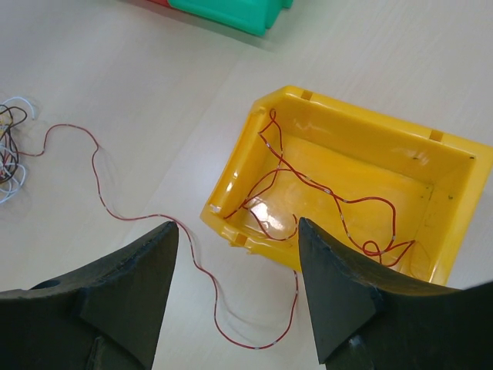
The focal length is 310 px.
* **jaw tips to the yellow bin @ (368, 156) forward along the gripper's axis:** 4.1 inches
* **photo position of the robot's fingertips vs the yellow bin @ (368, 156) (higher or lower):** lower
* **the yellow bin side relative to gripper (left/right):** right
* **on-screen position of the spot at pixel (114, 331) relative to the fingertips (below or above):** below
